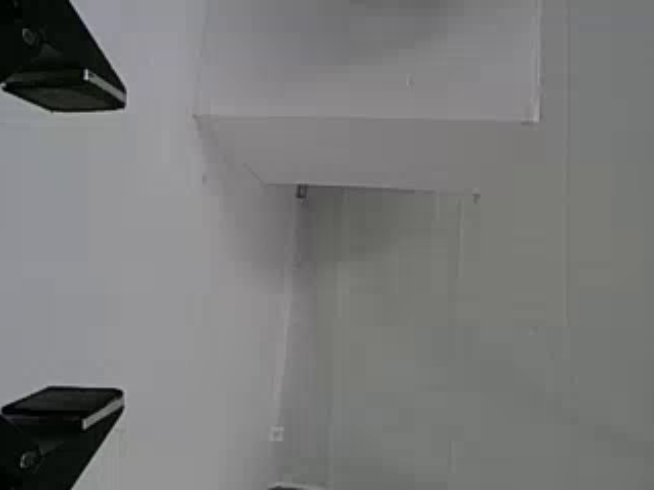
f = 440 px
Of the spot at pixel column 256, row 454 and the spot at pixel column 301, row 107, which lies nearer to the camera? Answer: spot at pixel column 301, row 107
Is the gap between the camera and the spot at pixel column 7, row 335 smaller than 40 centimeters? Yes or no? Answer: yes
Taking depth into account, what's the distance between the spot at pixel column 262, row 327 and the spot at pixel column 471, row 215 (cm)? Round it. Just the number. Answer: 53
